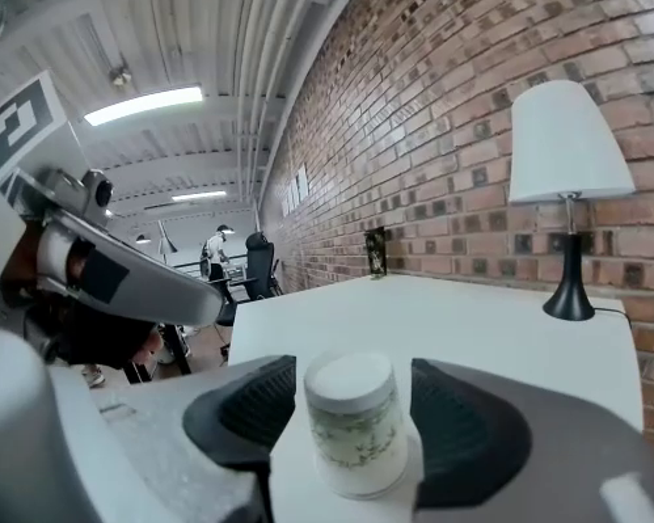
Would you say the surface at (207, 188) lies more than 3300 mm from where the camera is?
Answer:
Yes.
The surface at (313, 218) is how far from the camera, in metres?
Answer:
About 1.626 m.
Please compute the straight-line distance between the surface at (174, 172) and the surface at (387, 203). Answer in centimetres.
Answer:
About 434.3 cm.
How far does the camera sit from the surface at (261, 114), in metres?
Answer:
About 2.059 m.
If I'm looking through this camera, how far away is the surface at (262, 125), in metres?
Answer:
About 2.271 m.
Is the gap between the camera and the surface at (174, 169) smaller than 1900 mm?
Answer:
No.
